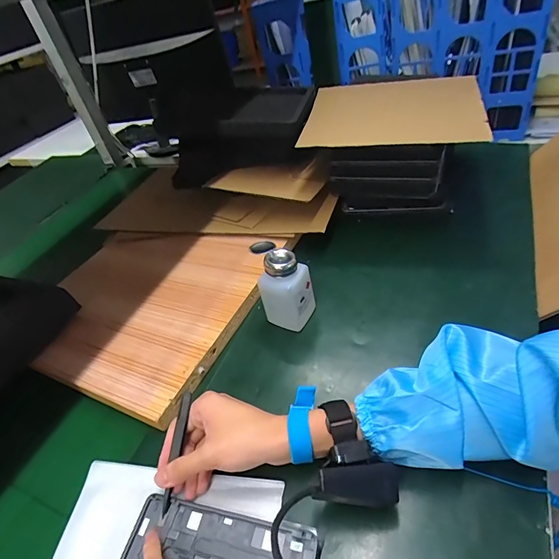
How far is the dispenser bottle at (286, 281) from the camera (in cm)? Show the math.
Edges: (273, 242), (293, 331)
Real size across the view ≈ 11.8 cm
Size in the image = √((293 − 273)² + (331 − 242)²) = 91 px
Focal length ≈ 380 px
Depth = focal length × real size ÷ size in the image = 380 × 11.8 ÷ 91 = 49.3 cm
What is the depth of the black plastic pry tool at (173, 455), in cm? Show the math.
Edges: (188, 391), (162, 518)
Real size across the view ≈ 12.5 cm
Size in the image = √((188 − 162)² + (518 − 391)²) = 130 px
Depth = focal length × real size ÷ size in the image = 380 × 12.5 ÷ 130 = 36.5 cm
